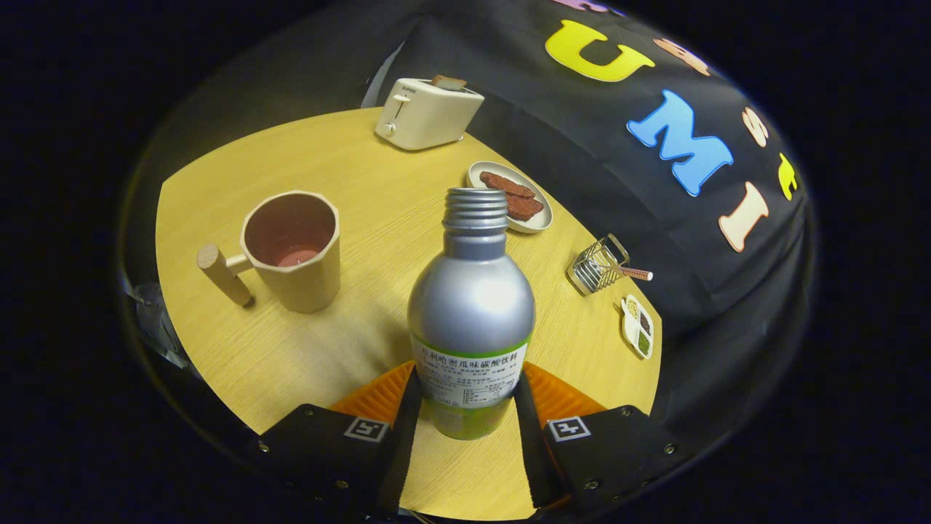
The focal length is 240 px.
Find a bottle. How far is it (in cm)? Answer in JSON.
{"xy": [470, 306], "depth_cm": 8.8}
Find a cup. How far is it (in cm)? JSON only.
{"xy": [289, 239], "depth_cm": 18.6}
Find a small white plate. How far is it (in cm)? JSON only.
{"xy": [528, 226], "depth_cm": 38.9}
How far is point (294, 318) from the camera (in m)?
0.19
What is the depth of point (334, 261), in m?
0.16
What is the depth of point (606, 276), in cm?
38.5
